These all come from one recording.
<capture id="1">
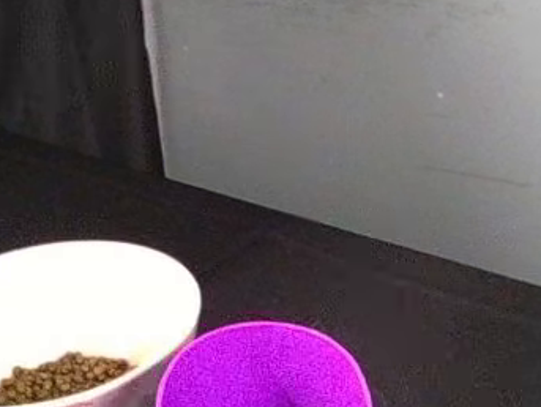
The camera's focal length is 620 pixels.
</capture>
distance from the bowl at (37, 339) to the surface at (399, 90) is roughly 21.7 inches
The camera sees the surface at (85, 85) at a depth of 36.8 inches.
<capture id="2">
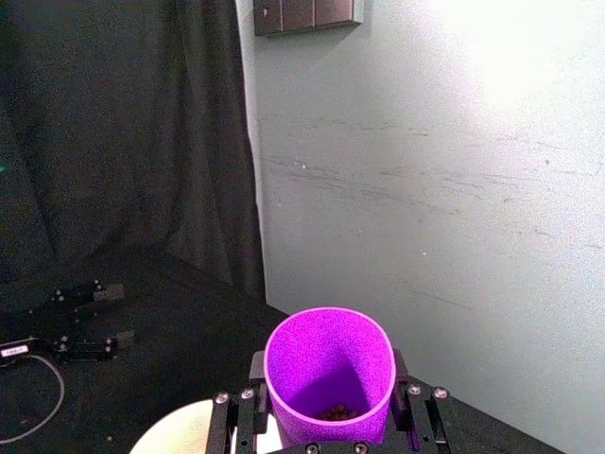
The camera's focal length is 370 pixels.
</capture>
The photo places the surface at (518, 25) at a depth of 21.5 inches.
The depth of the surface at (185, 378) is 19.5 inches.
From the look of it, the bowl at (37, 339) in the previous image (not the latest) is 12.7 inches from the camera.
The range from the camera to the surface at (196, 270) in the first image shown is 17.7 inches.
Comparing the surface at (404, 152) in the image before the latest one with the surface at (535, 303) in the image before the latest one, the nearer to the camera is the surface at (535, 303) in the image before the latest one.
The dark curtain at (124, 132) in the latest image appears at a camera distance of 32.2 inches.
